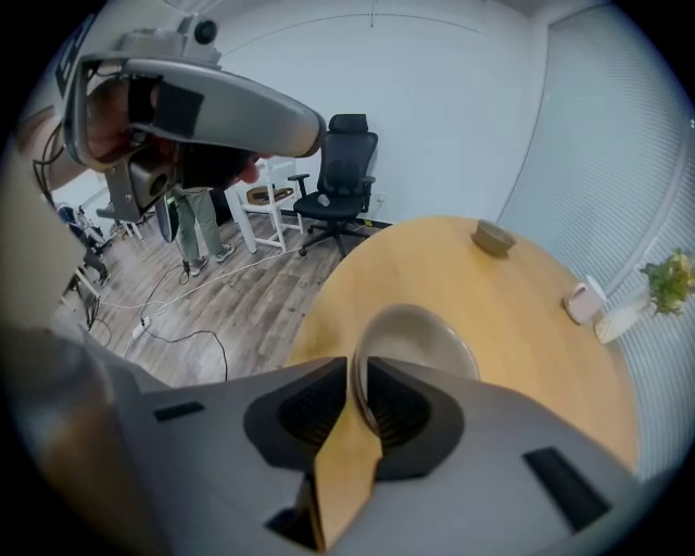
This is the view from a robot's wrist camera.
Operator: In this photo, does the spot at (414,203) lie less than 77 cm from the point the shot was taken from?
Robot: No.
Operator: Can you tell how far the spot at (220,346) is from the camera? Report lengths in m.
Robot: 0.81 m.
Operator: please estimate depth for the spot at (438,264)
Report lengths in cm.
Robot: 29 cm.
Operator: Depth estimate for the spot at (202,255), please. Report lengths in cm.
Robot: 138 cm.
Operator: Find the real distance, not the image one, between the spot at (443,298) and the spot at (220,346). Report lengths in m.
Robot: 1.17 m.
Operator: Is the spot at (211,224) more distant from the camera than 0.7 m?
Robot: Yes.
